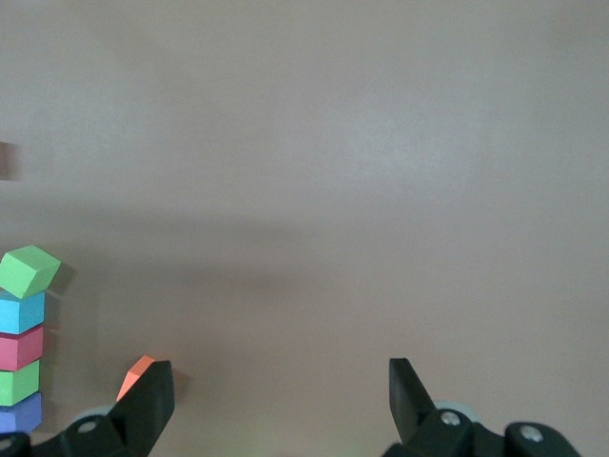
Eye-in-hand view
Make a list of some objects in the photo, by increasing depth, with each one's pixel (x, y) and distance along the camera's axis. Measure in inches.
green cube: [27, 271]; 24.6 in
blue cube: [17, 316]; 24.7 in
red cube: [17, 351]; 25.4 in
blue cube: [26, 415]; 27.4 in

